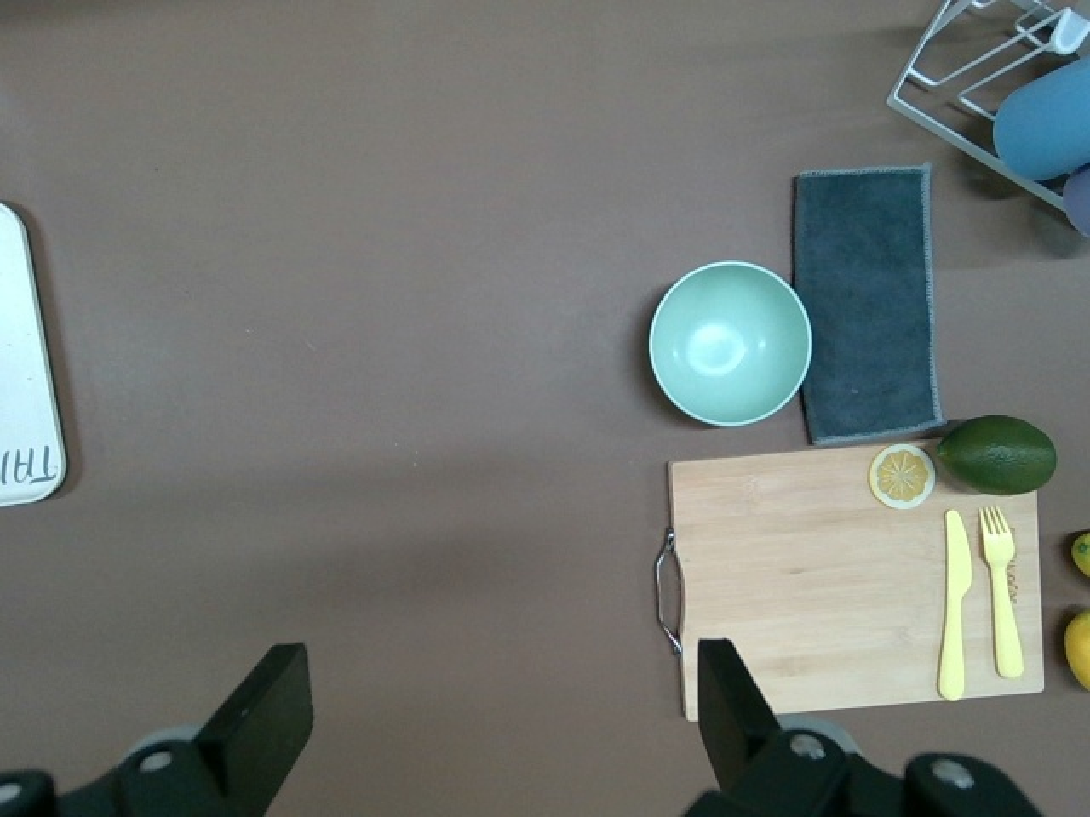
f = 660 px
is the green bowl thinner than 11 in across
yep
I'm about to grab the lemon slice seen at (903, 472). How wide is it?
2.3 in
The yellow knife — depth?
23.0 in
